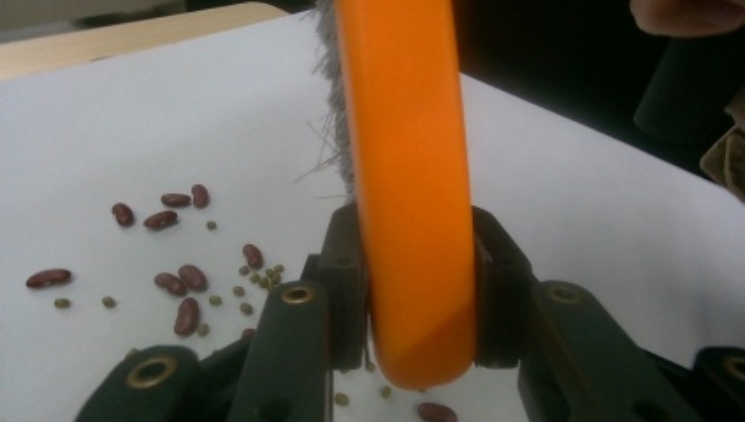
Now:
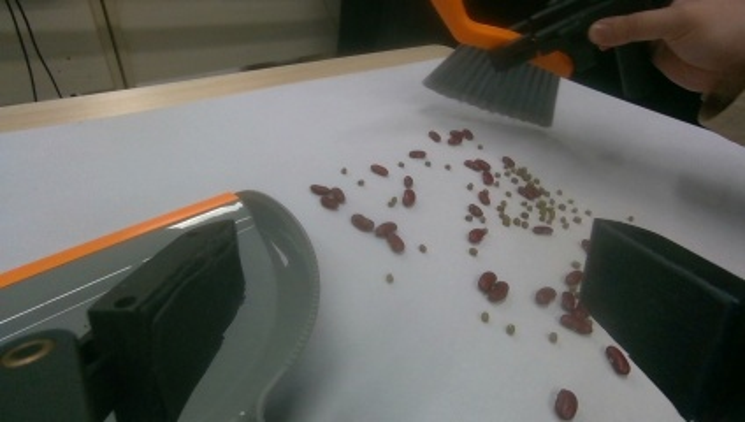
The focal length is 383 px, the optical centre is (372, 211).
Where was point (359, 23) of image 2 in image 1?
out of view
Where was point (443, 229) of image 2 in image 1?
out of view
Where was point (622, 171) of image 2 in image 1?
hidden
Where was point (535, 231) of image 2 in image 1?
out of view
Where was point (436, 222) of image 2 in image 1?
out of view
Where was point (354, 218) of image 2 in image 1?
out of view
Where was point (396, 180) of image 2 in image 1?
out of view
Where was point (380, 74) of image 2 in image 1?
[92, 73]
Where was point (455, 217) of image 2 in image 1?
out of view
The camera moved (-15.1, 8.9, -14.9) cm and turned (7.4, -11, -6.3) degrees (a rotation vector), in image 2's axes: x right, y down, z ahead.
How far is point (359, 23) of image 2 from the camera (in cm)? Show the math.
Match in image 1: out of view, so can't triangulate
Depth by eye ≈ 147.7 cm
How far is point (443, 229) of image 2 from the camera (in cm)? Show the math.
Match in image 1: out of view, so can't triangulate
Depth by eye ≈ 26.5 cm
